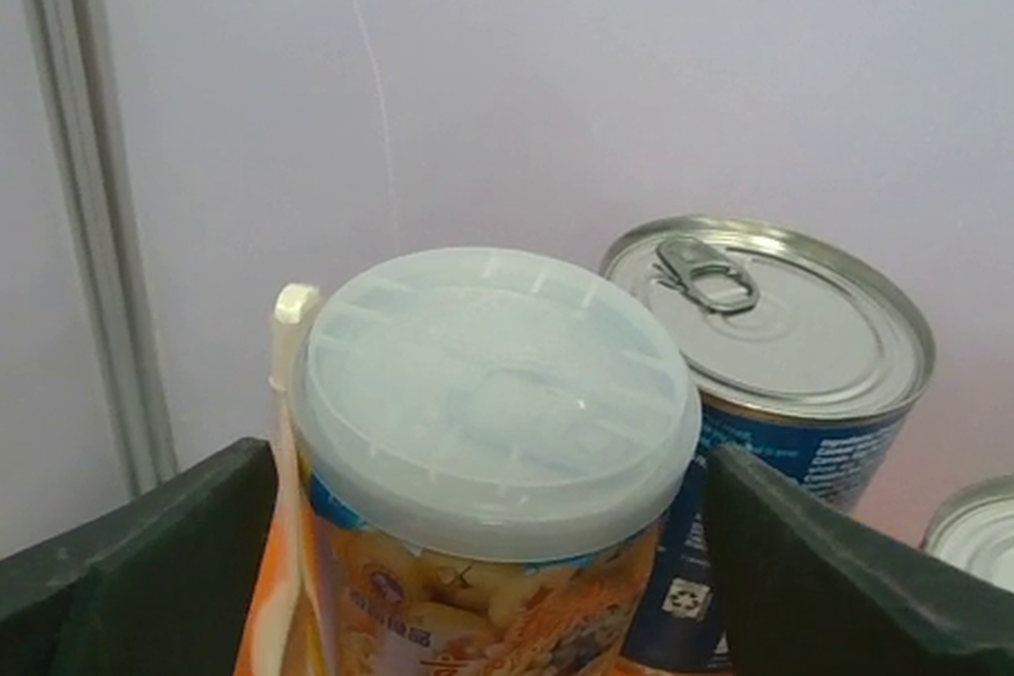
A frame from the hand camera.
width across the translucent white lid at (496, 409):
6cm
